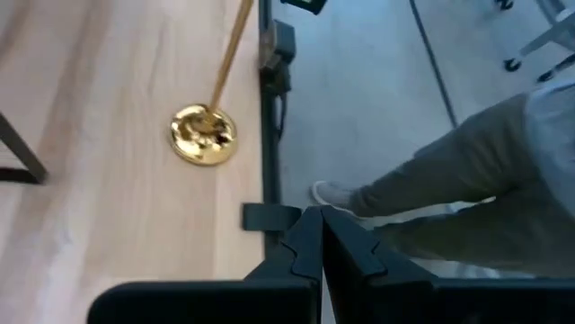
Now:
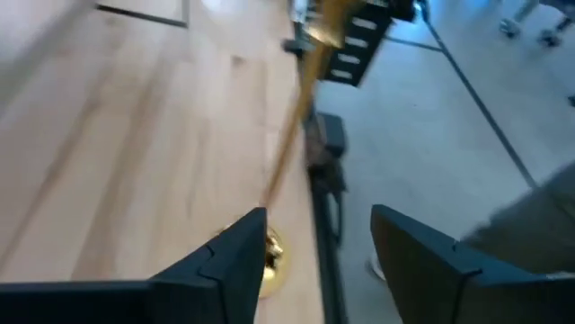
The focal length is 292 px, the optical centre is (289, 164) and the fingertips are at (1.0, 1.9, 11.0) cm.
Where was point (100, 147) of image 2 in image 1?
[55, 20]
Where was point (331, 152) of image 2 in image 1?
[280, 56]
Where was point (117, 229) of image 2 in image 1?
[81, 99]
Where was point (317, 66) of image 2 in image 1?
out of view
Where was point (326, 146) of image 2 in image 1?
[276, 49]
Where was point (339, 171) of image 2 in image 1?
[286, 74]
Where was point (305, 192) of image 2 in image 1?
[256, 91]
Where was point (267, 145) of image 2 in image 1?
[223, 46]
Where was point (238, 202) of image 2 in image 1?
[195, 90]
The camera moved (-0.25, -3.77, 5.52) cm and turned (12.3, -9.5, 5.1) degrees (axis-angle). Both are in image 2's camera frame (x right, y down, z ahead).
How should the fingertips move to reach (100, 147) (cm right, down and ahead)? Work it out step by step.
In image 1: (55, 20)
Lens distortion: small
Without the rotation = (55, 20) rotated by (-12.3, 9.5, -5.1) degrees = (130, 117)
Shift in x = 130 - 100 = 30 px
Pixels from centre = 130 - 289 = -159 px
Depth = (focal length × move right - pixels from centre × move ahead) / shift = (292 × (-0.25) - (-159) × 5.52) / 30 = (-73 - (-877.68)) / 30 = 804.68 / 30 = 26.8 cm
Right of the camera ≈ -17.6 cm
Down from the camera ≈ -1.6 cm
From the fingertips = (right, down, depth) - fingertips = (-17.6, -1.6, 26.8) - (1.0, 1.9, 11.0) = (-18.6, -3.5, 15.8) cm
Between the fingers? no
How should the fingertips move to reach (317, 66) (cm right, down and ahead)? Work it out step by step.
In image 1: out of view, so can't triangulate
Estimated depth ≈ 10.4 cm
Right of the camera = (x - centre x) × depth / focal length = (317 - 289) × 10.4 / 292 = 1.0 cm
Down from the camera = (y - centre y) × depth / focal length = (66 - 164) × 10.4 / 292 = -3.5 cm
From the fingertips = (right, down, depth) - fingertips = (1.0, -3.5, 10.4) - (1.0, 1.9, 11.0) = (0.0, -5.4, -0.6) cm
Between the fingers? no
